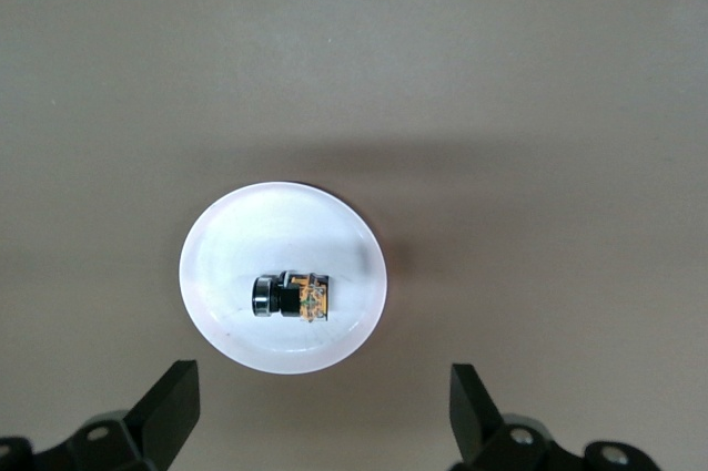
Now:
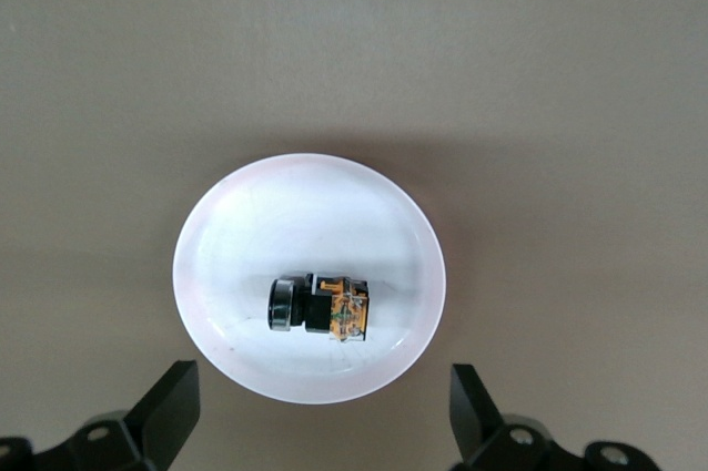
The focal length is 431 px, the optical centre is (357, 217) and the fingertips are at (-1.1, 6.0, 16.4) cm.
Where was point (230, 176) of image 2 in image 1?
[218, 201]
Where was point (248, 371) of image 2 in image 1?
[241, 351]
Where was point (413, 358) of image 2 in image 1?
[366, 335]
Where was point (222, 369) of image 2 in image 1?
[221, 350]
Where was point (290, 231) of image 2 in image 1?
[266, 240]
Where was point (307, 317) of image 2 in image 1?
[281, 305]
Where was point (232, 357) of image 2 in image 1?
[228, 340]
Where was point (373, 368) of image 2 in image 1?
[338, 344]
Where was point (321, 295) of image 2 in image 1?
[291, 287]
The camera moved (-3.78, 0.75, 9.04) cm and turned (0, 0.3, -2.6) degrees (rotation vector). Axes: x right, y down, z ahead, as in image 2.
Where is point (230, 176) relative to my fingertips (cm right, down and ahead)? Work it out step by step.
Match in image 1: (218, 201)
Lens distortion: small
Corrected for the turn = (218, 201) rotated by (0, -0.3, 2.6) degrees = (216, 195)
Shift in y = 195 - 176 = 19 px
Pixels from centre = 195 - 217 = -22 px
Depth = (focal length * move down - pixels from centre * move ahead) / shift = (431 * 0.75 - (-22) * 9.04) / 19 = (323.25 - (-198.88)) / 19 = 522.13 / 19 = 27.5 cm
Right of the camera = (x - centre x) * depth / focal length = (230 - 357) * 27.5 / 431 = -8.1 cm
Down from the camera = (y - centre y) * depth / focal length = (176 - 217) * 27.5 / 431 = -2.6 cm
Offset = (right, down, depth) - fingertips = (-8.1, -2.6, 27.5) - (-1.1, 6.0, 16.4) = (-7.0, -8.6, 11.1) cm
Would closing now pinch that exact spot? no
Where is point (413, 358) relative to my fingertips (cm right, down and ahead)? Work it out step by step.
Match in image 1: (366, 335)
Lens distortion: small
Corrected for the turn = (366, 335) rotated by (0, -0.3, 2.6) degrees = (358, 335)
Shift in x = 358 - 413 = -55 px
Pixels from centre = 358 - 357 = 1 px
Depth = (focal length * move right - pixels from centre * move ahead) / shift = (431 * (-3.78) - 1 * 9.04) / (-55) = (-1629.18 - 9.04) / (-55) = -1638.22 / (-55) = 29.8 cm
Right of the camera = (x - centre x) * depth / focal length = (413 - 357) * 29.8 / 431 = 3.9 cm
Down from the camera = (y - centre y) * depth / focal length = (358 - 217) * 29.8 / 431 = 9.7 cm
Offset = (right, down, depth) - fingertips = (3.9, 9.7, 29.8) - (-1.1, 6.0, 16.4) = (5.0, 3.7, 13.4) cm
Would closing now pinch that exact spot? no
